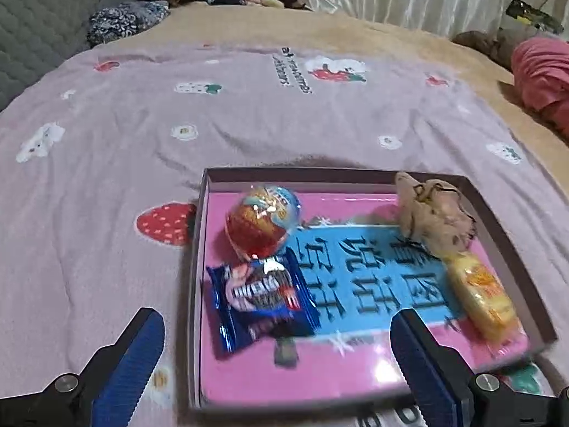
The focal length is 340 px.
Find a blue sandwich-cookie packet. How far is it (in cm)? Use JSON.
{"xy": [259, 297], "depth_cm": 23.6}
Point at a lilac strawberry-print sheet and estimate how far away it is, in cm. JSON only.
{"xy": [55, 230], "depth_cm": 28.2}
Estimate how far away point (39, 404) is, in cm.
5.8
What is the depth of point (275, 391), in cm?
21.1
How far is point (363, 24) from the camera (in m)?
1.184
